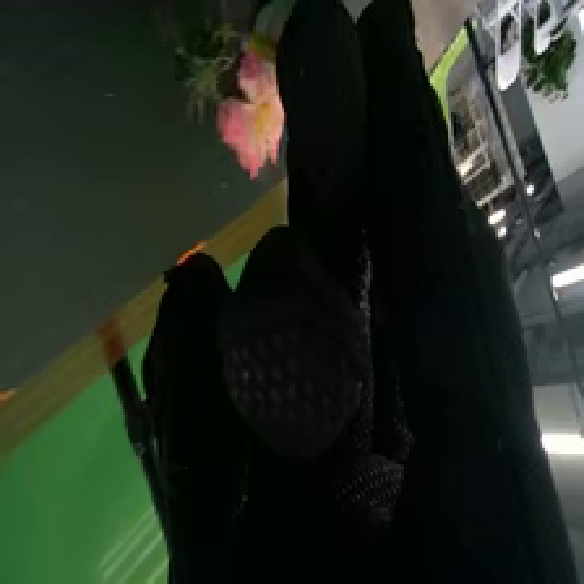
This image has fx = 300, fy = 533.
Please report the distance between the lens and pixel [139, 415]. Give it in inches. 14.2 inches
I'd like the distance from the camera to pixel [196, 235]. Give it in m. 0.260 metres
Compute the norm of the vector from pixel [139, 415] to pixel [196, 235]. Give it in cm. 18.4 centimetres
